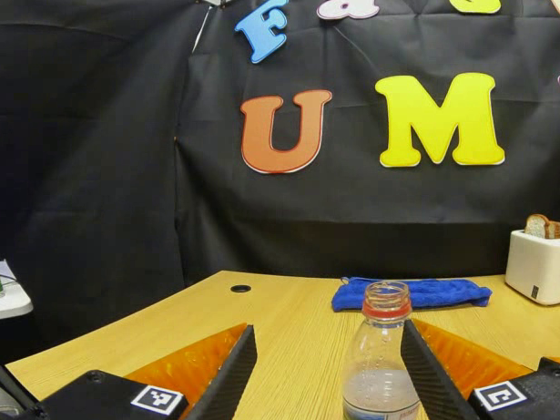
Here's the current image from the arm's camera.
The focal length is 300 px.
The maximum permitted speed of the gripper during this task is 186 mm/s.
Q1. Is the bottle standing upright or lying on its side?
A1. Standing upright.

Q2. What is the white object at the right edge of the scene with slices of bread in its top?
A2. It is a toaster.

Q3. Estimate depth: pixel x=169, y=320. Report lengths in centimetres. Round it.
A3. 48

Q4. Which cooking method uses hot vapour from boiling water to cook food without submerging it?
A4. Steaming.

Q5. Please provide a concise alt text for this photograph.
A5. A robotic gripper is positioned around a clear plastic bottle on a wooden table, with colourful letters on a black backdrop behind it.

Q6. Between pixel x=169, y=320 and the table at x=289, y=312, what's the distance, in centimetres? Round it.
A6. 23

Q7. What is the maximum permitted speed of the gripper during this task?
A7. The maximum permitted speed of the gripper is 186 mm/s.

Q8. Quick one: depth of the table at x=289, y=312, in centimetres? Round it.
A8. 54

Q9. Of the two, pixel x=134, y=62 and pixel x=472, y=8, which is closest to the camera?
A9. pixel x=472, y=8

